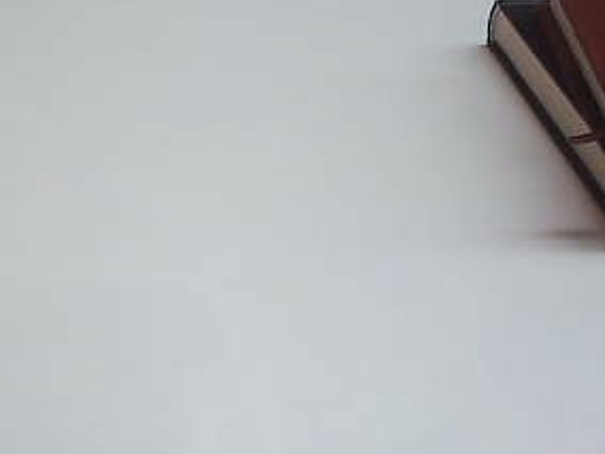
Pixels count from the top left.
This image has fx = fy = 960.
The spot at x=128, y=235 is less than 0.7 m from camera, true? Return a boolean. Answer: true
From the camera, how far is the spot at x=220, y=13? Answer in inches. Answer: 21.0 in
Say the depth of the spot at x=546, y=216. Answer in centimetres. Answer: 39.4 cm
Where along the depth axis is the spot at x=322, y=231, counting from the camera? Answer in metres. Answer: 0.371 m
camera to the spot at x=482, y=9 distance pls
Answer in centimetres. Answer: 56.5 cm
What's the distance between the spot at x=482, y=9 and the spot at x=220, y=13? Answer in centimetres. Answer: 14.8 cm
